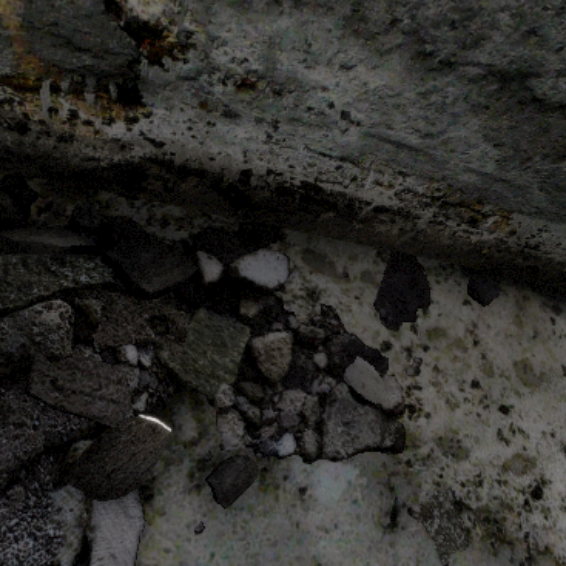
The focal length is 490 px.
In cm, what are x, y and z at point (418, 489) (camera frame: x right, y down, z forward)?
(49, 71, 181)

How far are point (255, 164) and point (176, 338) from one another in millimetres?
680

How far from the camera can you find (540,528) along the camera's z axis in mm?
1861

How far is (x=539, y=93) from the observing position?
149 cm

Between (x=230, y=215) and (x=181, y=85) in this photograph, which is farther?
(x=230, y=215)

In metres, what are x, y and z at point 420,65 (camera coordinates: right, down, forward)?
(0.43, -0.69, 1.43)

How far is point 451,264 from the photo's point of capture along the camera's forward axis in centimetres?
239

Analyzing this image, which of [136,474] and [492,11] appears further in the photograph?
[136,474]

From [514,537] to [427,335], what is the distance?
78cm

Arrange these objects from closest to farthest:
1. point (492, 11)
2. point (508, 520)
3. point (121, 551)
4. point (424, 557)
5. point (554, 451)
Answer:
point (492, 11) < point (121, 551) < point (424, 557) < point (508, 520) < point (554, 451)

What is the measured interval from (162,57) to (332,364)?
1222 mm

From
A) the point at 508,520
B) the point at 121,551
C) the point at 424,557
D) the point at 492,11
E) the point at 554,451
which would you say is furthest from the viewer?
the point at 554,451

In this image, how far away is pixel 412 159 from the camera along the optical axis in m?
1.79

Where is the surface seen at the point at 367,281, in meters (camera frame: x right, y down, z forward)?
(0.39, -0.02, 2.19)

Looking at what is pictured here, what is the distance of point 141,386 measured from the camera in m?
1.59

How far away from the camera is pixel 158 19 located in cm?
137

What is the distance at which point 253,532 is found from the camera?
1609 millimetres

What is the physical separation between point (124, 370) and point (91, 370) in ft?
0.30

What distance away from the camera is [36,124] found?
1740mm

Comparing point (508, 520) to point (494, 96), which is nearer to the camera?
point (494, 96)

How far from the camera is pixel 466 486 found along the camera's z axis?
1860 millimetres

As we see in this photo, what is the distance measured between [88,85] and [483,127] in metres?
1.33

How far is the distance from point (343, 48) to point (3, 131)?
1.20m
